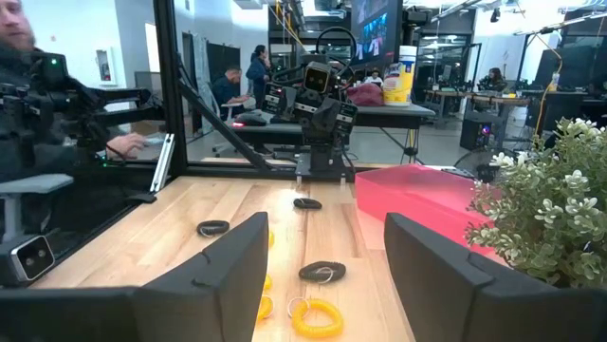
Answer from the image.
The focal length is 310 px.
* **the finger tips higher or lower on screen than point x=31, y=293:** Higher.
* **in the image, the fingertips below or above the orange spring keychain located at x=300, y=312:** Above.
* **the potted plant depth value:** 0.246 m.
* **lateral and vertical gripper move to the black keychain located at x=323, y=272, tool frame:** Right 0.020 m / down 0.210 m.
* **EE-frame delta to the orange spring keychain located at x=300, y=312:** Left 0.011 m / down 0.208 m / forward 0.169 m.
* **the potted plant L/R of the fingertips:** Right.
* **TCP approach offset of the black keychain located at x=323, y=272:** 0.240 m.
